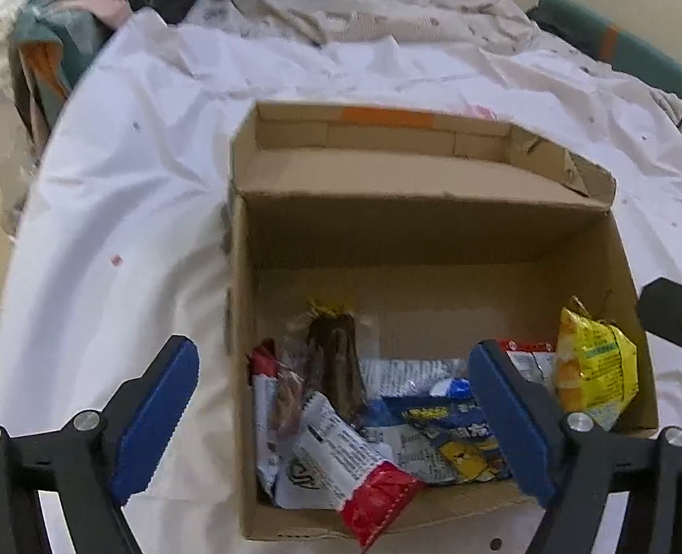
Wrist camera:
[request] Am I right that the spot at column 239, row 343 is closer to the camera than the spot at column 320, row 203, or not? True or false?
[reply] true
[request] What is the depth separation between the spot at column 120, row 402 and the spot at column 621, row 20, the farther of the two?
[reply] around 0.782 m
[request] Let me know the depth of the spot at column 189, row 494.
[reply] around 0.216 m
